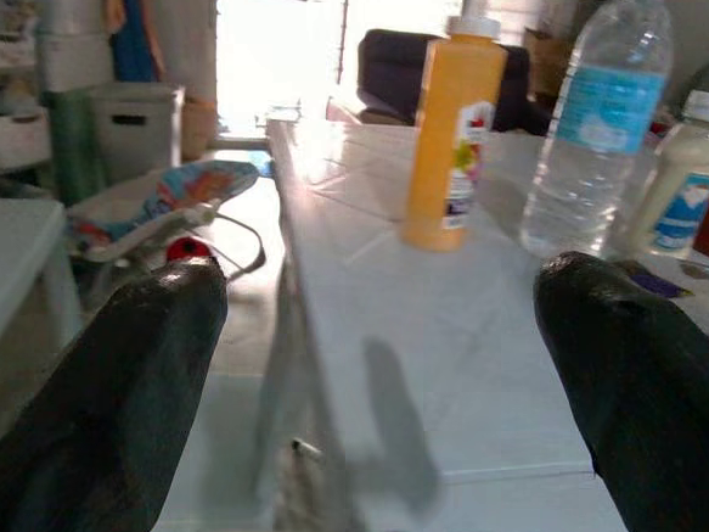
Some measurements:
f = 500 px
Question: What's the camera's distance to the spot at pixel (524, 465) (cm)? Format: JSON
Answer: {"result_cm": 21}

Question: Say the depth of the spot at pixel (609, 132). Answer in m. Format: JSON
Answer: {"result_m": 0.35}

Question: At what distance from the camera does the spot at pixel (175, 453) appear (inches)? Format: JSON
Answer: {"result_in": 3}

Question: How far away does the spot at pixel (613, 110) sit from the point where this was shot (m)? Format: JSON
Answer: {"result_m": 0.34}

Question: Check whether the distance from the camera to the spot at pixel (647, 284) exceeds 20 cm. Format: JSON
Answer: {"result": true}

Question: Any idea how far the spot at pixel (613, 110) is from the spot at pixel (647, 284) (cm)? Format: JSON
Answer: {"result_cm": 13}

